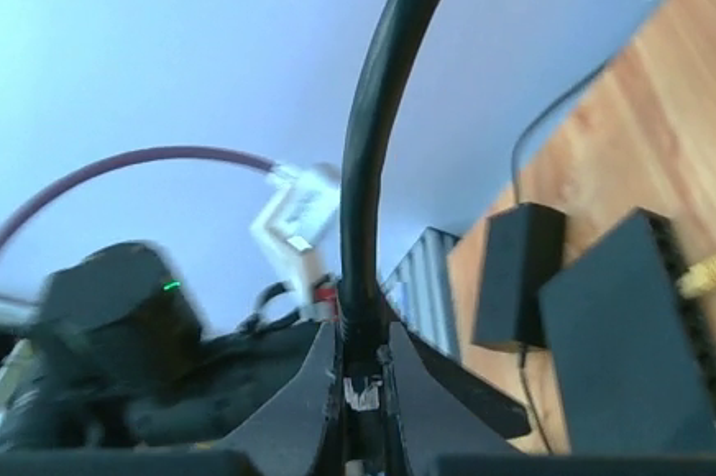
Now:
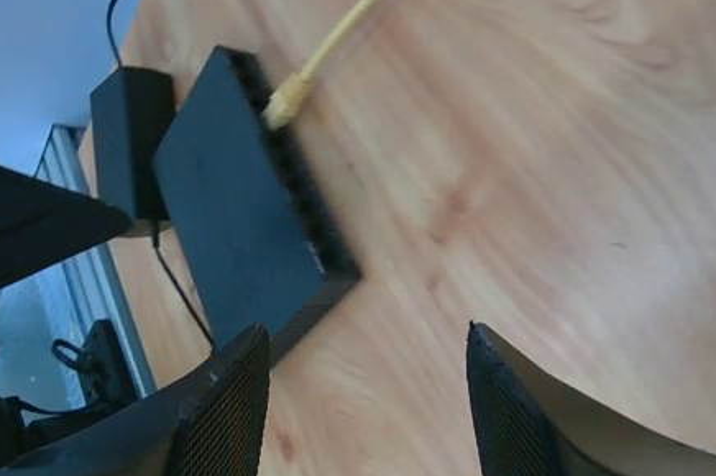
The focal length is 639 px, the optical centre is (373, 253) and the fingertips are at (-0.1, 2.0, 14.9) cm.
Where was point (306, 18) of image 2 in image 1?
out of view
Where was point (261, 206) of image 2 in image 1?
[663, 368]
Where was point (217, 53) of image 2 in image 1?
[637, 214]
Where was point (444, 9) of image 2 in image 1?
out of view
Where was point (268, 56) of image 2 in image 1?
[686, 225]
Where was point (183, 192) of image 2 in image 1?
[569, 330]
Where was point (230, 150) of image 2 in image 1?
[634, 307]
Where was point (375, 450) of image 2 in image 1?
out of view
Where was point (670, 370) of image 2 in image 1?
out of view
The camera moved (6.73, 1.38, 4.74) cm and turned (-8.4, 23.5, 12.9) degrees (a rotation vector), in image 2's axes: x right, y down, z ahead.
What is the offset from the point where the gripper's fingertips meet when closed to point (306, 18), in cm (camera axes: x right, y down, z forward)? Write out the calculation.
In image 1: out of view, so can't triangulate
Estimated depth ≈ 33.5 cm
Right of the camera = (x - centre x) · depth / focal length = (306 - 373) · 33.5 / 639 = -3.5 cm
Down from the camera = (y - centre y) · depth / focal length = (18 - 253) · 33.5 / 639 = -12.3 cm
From the fingertips = (right, down, depth) - fingertips = (-3.5, -12.3, 33.5) - (-0.1, 2.0, 14.9) = (-3.4, -14.3, 18.6) cm
Between the fingers? no
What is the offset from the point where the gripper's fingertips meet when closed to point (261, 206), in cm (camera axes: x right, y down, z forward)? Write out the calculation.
In image 1: (663, 368)
Lens distortion: small
Corrected for the turn = (663, 368) rotated by (8.4, -23.5, -12.9) degrees = (389, 234)
Parallax in x = 389 - 261 = 128 px
Pixels from centre = 389 - 373 = 16 px
Depth = (focal length · move right - pixels from centre · move ahead) / parallax = (639 · 6.73 - 16 · 4.74) / 128 = (4300.47 - 75.84) / 128 = 4224.63 / 128 = 33.0 cm
Right of the camera = (x - centre x) · depth / focal length = (261 - 373) · 33.0 / 639 = -5.8 cm
Down from the camera = (y - centre y) · depth / focal length = (206 - 253) · 33.0 / 639 = -2.4 cm
From the fingertips = (right, down, depth) - fingertips = (-5.8, -2.4, 33.0) - (-0.1, 2.0, 14.9) = (-5.7, -4.4, 18.1) cm
Between the fingers? no
